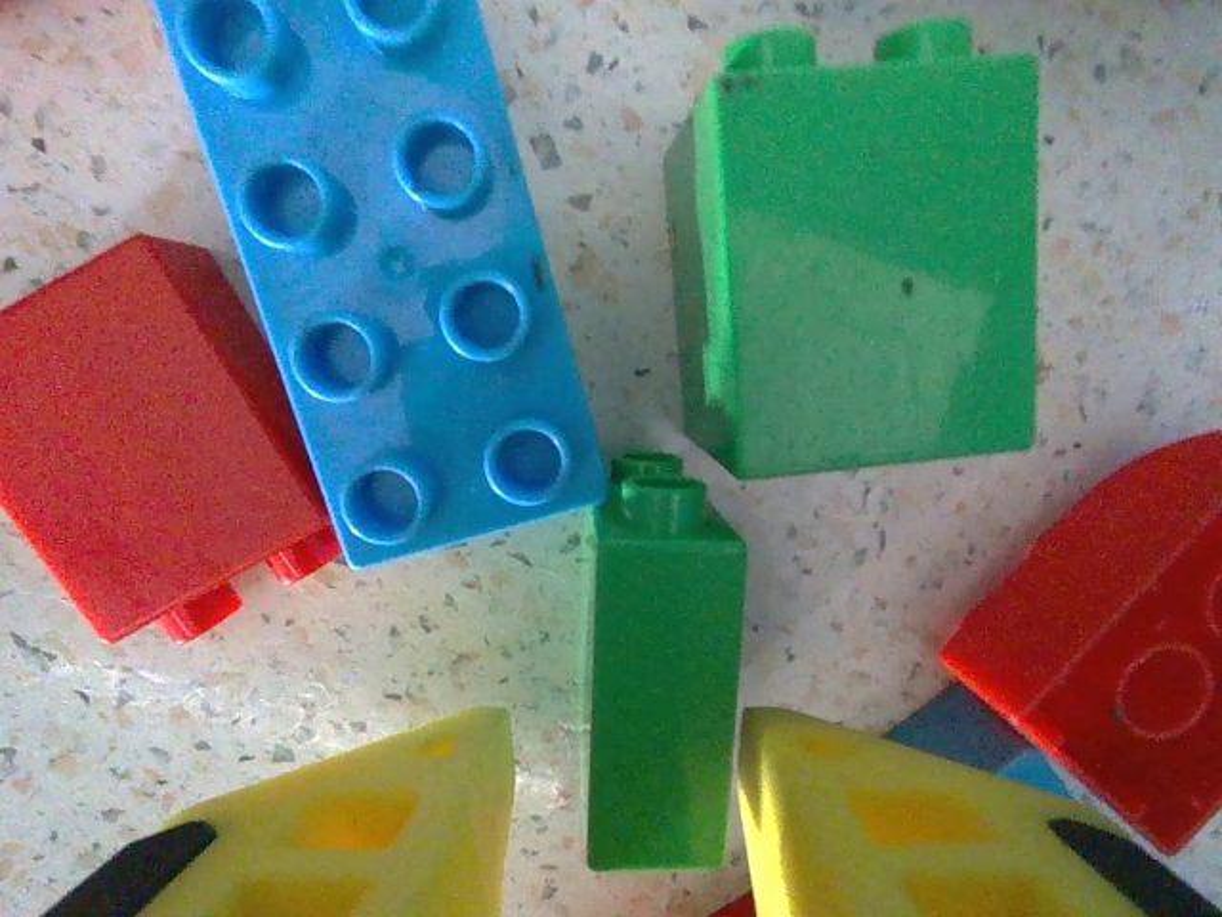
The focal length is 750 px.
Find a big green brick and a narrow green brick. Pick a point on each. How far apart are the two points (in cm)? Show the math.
Big green brick: at (860, 268), depth ≈ 7.2 cm
Narrow green brick: at (663, 669), depth ≈ 7.6 cm
Difference across the image ≈ 4.4 cm
Depth difference = 7.6 - 7.2 = 0.4 cm
Straight-line distance = sqrt(difference across the image^2 + depth difference^2) = sqrt(4.4^2 + 0.4^2) = 4.4 cm
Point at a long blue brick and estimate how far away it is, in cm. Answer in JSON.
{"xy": [382, 287], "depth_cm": 7.9}
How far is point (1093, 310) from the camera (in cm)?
10.7
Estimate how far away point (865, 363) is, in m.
0.074
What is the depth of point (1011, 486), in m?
0.111
